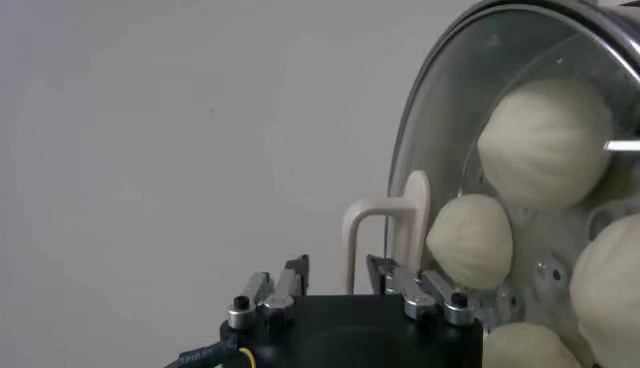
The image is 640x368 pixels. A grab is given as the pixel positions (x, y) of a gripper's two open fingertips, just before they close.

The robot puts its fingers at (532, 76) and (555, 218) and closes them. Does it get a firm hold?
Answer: Yes

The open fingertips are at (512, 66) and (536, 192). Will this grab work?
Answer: No

